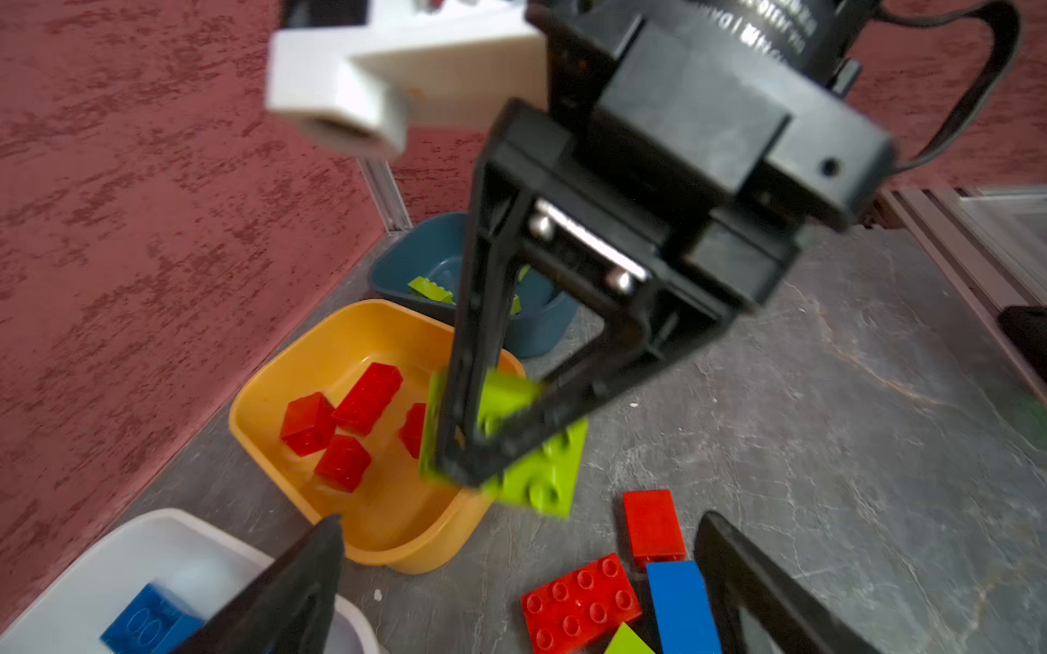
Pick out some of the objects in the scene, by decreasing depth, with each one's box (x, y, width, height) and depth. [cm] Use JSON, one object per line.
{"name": "teal plastic bin", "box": [369, 213, 209, 145], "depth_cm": 50.6}
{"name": "red toy brick", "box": [334, 363, 69, 73], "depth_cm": 33.6}
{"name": "red toy brick", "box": [280, 392, 55, 65], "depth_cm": 32.4}
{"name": "red toy brick", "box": [314, 435, 57, 58], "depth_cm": 29.4}
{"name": "yellow plastic bin", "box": [230, 300, 262, 274], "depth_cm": 28.0}
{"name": "white plastic bin", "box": [0, 508, 385, 146], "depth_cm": 27.0}
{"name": "red toy brick", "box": [623, 489, 64, 81], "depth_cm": 23.3}
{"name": "red toy brick", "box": [522, 554, 120, 100], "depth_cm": 21.0}
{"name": "blue toy brick", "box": [647, 561, 74, 93], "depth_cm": 18.8}

